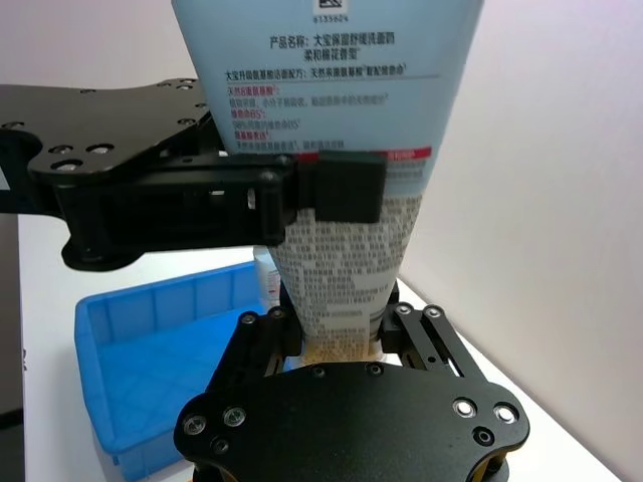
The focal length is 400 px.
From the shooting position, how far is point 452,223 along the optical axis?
0.53 m

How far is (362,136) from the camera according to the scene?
95 mm

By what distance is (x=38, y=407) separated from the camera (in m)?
0.38

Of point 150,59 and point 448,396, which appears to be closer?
point 448,396

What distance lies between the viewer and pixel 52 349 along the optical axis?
0.43 m

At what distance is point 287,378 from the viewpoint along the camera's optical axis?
0.12m

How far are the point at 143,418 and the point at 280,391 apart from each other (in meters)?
0.34

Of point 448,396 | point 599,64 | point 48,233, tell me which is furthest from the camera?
point 48,233

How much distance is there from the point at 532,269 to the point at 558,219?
6.7cm

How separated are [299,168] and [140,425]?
37.9 cm

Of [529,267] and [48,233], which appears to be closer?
[529,267]

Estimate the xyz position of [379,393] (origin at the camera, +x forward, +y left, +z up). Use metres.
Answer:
(0.116, -0.017, -0.045)

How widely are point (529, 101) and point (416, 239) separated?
0.25 meters

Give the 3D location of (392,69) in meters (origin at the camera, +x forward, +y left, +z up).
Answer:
(0.085, -0.015, 0.037)

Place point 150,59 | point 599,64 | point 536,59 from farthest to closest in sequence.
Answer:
point 150,59, point 536,59, point 599,64

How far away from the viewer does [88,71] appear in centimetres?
72.8

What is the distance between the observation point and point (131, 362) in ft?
1.42

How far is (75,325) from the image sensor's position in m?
0.37

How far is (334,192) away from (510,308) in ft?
1.50

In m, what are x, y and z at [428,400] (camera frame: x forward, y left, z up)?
(0.115, -0.031, -0.047)

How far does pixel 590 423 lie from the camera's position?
42.5 cm

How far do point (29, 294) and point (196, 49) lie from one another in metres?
0.55

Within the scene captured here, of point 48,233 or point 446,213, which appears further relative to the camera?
point 48,233
